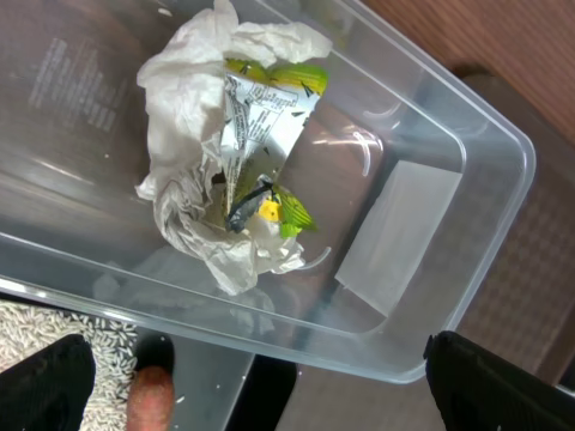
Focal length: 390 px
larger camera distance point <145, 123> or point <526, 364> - point <526, 364>
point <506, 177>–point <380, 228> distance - 8.0 cm
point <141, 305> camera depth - 13.7 cm
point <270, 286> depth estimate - 26.3 cm
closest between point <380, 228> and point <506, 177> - point <506, 177>
